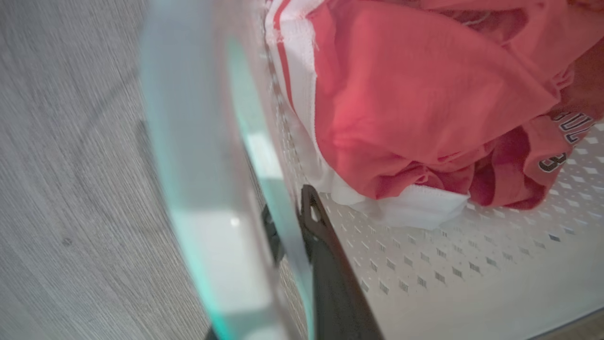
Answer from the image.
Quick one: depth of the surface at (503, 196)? 196 mm
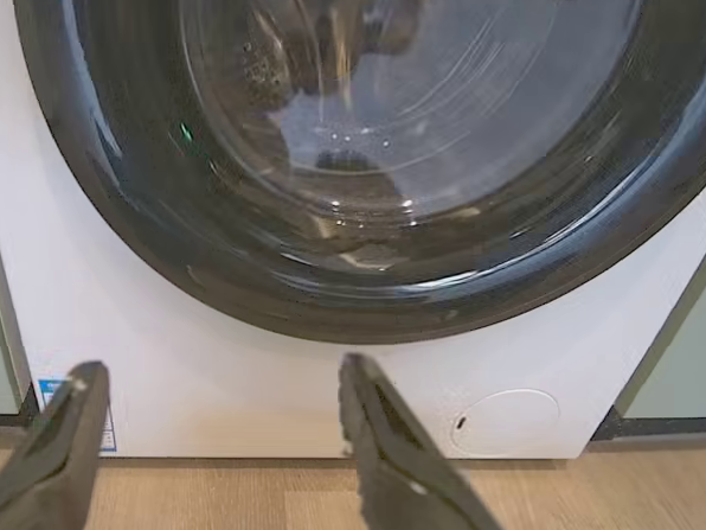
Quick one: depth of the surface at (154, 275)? 466 mm
